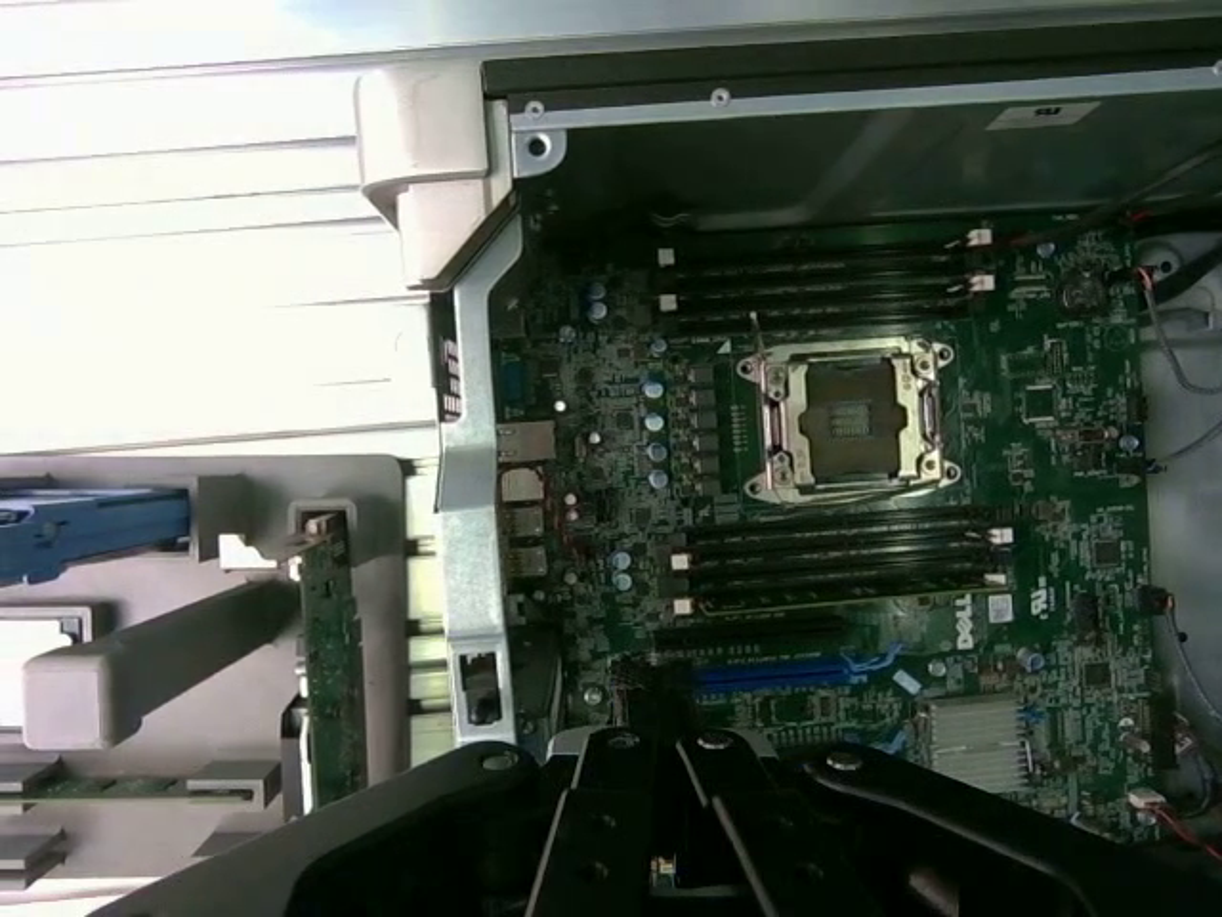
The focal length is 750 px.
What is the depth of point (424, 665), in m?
0.374
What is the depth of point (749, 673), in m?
0.353
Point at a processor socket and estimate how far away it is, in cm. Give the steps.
Pixel: (850, 421)
Opposite edges: (762, 426), (937, 415)
Apparent span = sqrt((937 - 762)^2 + (426 - 415)^2) = 175 px
Physical span ≈ 8.3 cm
Depth = focal length * physical span / apparent span = 750 * 8.3 / 175 = 35.6 cm
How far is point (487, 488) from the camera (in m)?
0.206
